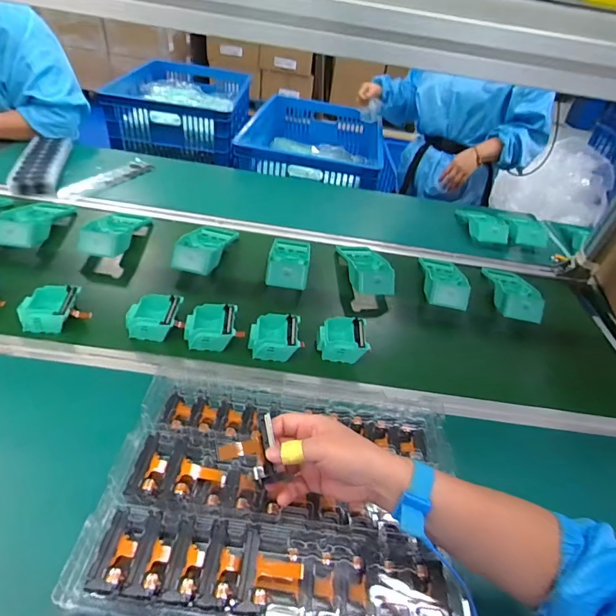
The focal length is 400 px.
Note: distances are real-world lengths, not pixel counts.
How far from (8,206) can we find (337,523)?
963 millimetres

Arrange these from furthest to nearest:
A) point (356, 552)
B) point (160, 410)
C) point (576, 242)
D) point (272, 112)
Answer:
point (272, 112) > point (576, 242) > point (160, 410) > point (356, 552)

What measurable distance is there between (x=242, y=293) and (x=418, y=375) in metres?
0.447

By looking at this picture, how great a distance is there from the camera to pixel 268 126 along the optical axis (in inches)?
70.44

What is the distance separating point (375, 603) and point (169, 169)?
3.964ft

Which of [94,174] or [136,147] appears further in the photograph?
[136,147]

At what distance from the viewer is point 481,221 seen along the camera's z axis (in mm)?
1154

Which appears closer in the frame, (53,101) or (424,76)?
(53,101)

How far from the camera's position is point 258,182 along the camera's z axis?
138.2cm

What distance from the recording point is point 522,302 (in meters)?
0.846

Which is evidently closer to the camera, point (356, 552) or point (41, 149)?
point (356, 552)

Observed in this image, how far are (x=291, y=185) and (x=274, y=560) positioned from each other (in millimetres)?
1198

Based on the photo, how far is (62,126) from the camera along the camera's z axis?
3.905 ft

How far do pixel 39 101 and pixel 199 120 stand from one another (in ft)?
1.928

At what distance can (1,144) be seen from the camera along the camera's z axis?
1136 mm

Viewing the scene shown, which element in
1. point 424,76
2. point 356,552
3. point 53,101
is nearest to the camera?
point 356,552

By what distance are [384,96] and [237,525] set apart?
5.576 ft

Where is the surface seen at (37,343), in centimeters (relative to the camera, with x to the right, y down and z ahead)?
(-41.8, 5.5, 62.1)

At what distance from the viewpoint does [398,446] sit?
0.520 m

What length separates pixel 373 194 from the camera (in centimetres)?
133.9

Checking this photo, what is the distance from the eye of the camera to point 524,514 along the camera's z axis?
0.363 meters

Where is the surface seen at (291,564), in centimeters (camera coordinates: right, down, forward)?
(-1.6, 25.9, 40.4)

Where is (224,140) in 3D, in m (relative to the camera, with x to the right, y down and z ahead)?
(-0.344, -0.686, 1.646)
